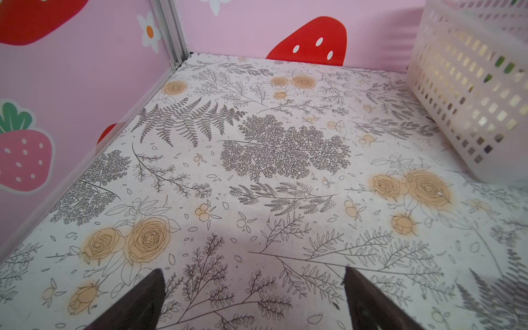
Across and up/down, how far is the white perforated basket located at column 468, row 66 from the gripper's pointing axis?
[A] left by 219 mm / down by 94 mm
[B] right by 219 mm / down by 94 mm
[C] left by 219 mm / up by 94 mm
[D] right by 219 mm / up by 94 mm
D
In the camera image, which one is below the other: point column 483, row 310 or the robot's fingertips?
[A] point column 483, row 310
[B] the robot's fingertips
A
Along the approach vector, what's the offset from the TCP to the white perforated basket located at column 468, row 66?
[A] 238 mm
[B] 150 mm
B
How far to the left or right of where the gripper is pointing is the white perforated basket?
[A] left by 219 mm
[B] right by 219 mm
B
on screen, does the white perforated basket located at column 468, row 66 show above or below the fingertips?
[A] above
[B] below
A
